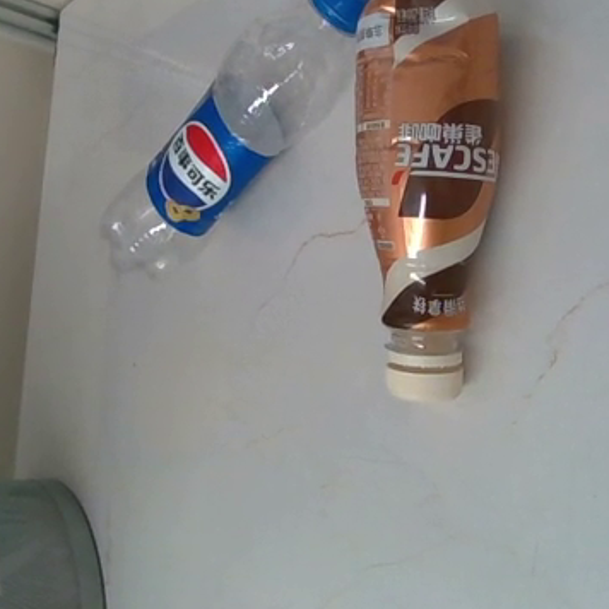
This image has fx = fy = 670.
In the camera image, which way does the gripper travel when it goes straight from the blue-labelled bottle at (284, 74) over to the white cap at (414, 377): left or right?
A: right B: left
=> A: right
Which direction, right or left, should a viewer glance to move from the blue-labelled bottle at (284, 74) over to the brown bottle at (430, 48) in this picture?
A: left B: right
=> B: right
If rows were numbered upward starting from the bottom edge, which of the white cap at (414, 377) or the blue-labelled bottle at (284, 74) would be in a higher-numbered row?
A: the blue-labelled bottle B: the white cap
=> A: the blue-labelled bottle
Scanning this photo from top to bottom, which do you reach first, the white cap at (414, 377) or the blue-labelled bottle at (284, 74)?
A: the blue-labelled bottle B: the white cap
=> A: the blue-labelled bottle
